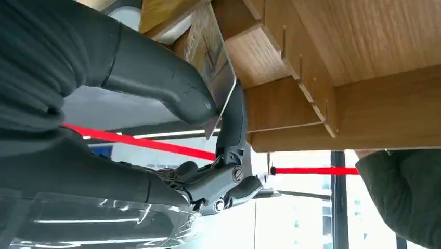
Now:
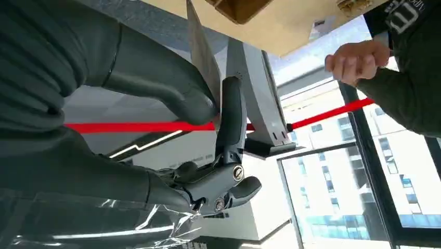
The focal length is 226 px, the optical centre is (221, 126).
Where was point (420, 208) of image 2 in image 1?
out of view
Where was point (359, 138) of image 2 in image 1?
[335, 192]
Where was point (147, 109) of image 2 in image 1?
[144, 105]
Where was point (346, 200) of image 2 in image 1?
[307, 247]
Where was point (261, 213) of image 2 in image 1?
[222, 238]
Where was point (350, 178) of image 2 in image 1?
[316, 227]
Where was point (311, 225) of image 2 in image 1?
out of view
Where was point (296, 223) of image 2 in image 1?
out of view
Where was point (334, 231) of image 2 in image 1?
out of view
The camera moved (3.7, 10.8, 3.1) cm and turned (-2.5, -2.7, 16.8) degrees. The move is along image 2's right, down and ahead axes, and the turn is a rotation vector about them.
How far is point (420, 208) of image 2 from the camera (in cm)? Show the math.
Same point in image 1: out of view, so can't triangulate
Estimated depth ≈ 255.5 cm
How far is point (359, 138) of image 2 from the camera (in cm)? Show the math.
Same point in image 1: (335, 192)
Lens distortion: small
With the camera's turn undone = (335, 192) rotated by (2.5, 2.7, -16.8) degrees = (361, 145)
Shift in y = 145 - 138 = 7 px, too small to triangulate
Estimated depth ≈ 284.4 cm
